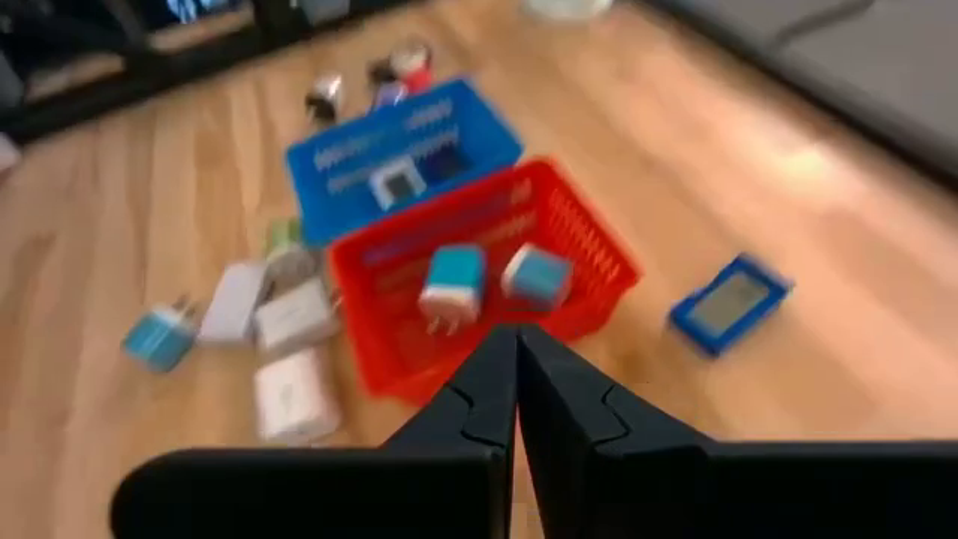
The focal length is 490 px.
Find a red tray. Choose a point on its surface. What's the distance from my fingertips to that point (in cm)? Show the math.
Where the fingertips would meet: pixel (523, 348), depth ~ 10.9 cm
Red tray: pixel (520, 207), depth ~ 33.0 cm
Ahead = object depth - fingertip depth = 33.0 - 10.9 = 22.1 cm
Right of the fingertips ~ 1.9 cm
Down from the fingertips ~ -5.7 cm
Total distance = sqrt(ahead**2 + right**2 + down**2) = sqrt(22.1**2 + 1.9**2 + (-5.7)**2) = 22.9 cm
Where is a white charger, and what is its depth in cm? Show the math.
Pixel: (297, 409)
Edge pixels: (258, 413), (328, 387)
Apparent span = sqrt((328 - 258)**2 + (413 - 387)**2) = 75 px
Real span ~ 4.0 cm
Depth = focal length * real span / apparent span = 490 * 4.0 / 75 = 26.1 cm
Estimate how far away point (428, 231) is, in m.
0.317
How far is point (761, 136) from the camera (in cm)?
37.1
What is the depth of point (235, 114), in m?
0.525
